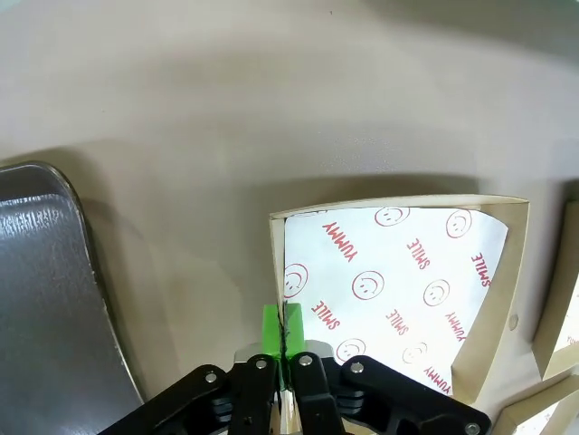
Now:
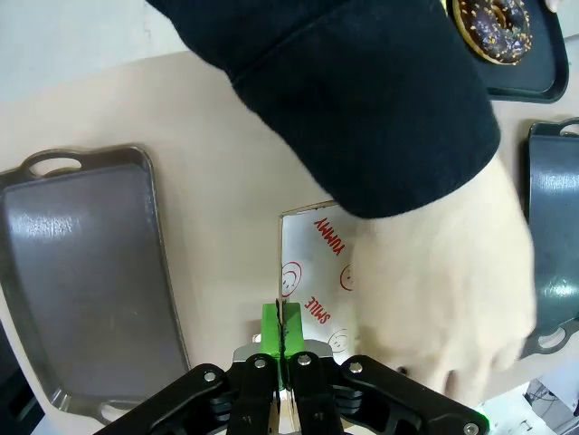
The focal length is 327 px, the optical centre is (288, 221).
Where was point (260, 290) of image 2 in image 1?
hidden
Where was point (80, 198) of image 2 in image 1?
out of view
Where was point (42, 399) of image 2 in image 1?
out of view
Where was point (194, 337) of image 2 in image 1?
out of view
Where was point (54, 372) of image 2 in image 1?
out of view
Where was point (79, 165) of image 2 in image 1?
out of view
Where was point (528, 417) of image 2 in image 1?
out of view
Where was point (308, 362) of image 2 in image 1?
on the gripper
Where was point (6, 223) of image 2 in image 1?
out of view
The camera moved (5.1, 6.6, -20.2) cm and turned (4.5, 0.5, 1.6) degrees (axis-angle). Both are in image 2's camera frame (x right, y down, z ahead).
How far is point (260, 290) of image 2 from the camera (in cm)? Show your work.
In image 1: hidden, so can't triangulate
Depth ≈ 39.1 cm
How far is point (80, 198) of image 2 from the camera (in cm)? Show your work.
In image 1: out of view, so can't triangulate
Depth ≈ 35.0 cm
